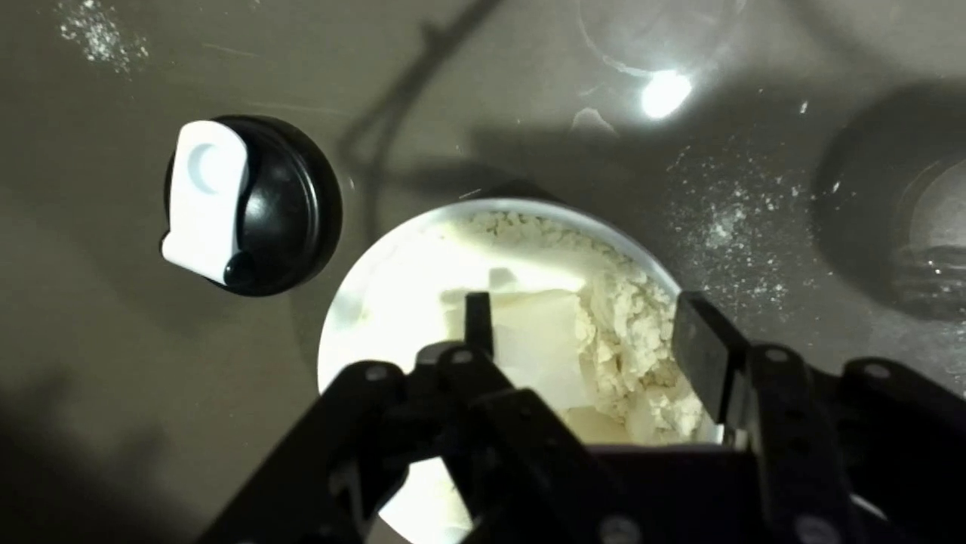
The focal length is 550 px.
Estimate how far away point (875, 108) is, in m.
0.23
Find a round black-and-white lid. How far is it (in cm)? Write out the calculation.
Position in the image: (259, 205)
Endpoints: (245, 295), (260, 117)
Size in pixels = sqrt((260 - 245)^2 + (295 - 117)^2) = 179 px
True size: about 9.1 cm
Depth = focal length * true size / size in pixels = 550 * 9.1 / 179 = 28.0 cm
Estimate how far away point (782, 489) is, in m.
0.07
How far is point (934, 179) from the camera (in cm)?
22.7
